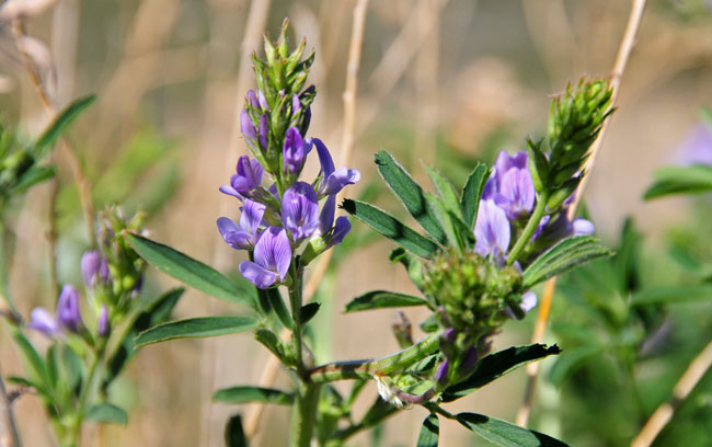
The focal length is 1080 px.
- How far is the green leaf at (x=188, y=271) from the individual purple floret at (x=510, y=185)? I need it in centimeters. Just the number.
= 5.1
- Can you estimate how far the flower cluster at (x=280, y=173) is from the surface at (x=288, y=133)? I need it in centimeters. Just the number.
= 0.7
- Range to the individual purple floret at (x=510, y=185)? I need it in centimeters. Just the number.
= 16.7
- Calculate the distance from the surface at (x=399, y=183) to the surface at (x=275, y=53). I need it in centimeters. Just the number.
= 2.8
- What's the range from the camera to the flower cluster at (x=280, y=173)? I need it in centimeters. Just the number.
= 15.3
